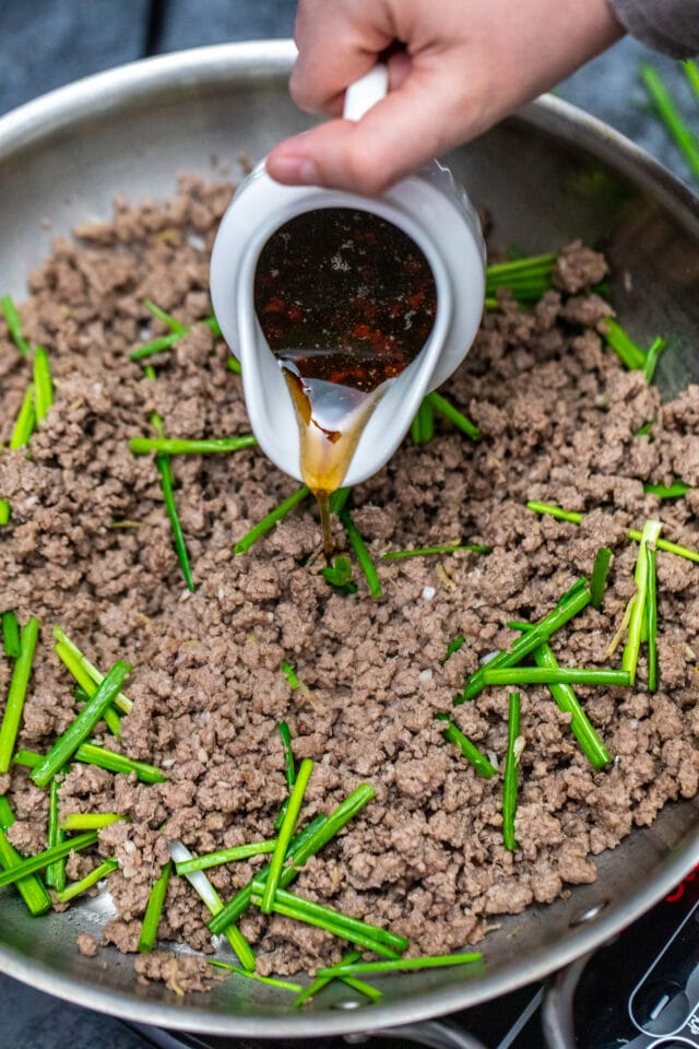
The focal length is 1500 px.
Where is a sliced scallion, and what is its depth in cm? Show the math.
Pixel: (511, 774)
Opposite edges: (508, 848), (514, 692)
Span in the image = √((514 - 508)² + (848 - 692)²) = 156 px
True span ≈ 4.2 cm
Depth = focal length × true span / span in the image = 1500 × 4.2 / 156 = 40.4 cm
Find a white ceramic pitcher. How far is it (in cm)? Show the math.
Pixel: (398, 207)
Opposite edges: (283, 469), (384, 69)
Span in the image = √((384 - 283)² + (469 - 69)²) = 413 px
True span ≈ 10.5 cm
Depth = focal length × true span / span in the image = 1500 × 10.5 / 413 = 38.1 cm
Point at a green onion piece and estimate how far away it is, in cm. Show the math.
Pixel: (170, 504)
Opposite edges: (153, 412), (192, 591)
Span in the image = √((192 - 153)² + (591 - 412)²) = 183 px
True span ≈ 5.4 cm
Depth = focal length × true span / span in the image = 1500 × 5.4 / 183 = 44.3 cm
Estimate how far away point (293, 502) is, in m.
0.44
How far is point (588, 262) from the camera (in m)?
0.46
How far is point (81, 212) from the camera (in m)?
0.49
